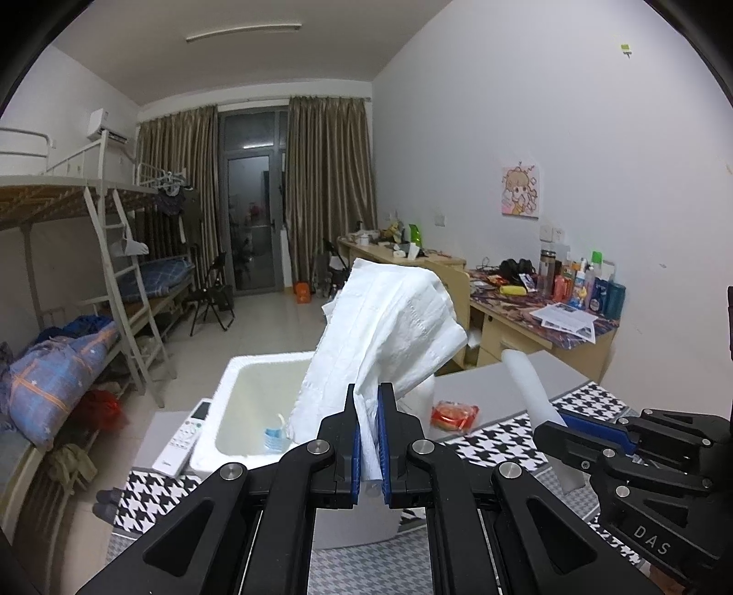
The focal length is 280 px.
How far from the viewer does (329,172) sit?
3.314 meters

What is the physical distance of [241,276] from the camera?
3.607 m

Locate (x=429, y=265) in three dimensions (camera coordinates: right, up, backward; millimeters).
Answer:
(294, 256, -1320)

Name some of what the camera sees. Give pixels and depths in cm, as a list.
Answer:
- open white foam box (229, 403): 24.1 cm
- folded white tissue wad (390, 330): 12.9 cm

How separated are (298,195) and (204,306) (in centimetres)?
181.5

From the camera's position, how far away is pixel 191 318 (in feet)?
9.252

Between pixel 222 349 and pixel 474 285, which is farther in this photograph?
pixel 222 349

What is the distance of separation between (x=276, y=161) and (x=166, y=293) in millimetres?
2211

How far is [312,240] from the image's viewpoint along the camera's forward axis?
352.3 cm

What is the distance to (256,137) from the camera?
3010 mm

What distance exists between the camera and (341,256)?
131.23 inches

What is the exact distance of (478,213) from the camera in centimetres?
173.6

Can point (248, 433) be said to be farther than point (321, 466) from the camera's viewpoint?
Yes

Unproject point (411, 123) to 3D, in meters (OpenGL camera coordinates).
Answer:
(0.431, 1.971, -2.322)

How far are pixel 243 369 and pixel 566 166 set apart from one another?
153.3 cm

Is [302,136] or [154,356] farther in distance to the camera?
[302,136]

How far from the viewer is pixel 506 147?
4.328 ft

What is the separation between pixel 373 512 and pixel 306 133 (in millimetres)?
3913
